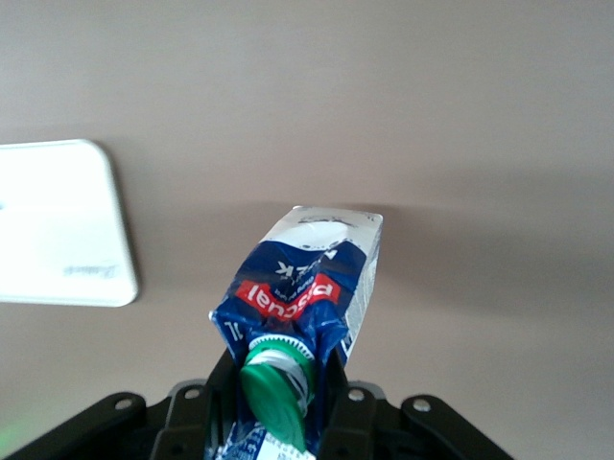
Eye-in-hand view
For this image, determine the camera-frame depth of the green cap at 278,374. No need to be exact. around 126 mm
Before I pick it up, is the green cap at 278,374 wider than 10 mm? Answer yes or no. yes
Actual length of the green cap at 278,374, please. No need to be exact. around 35 mm
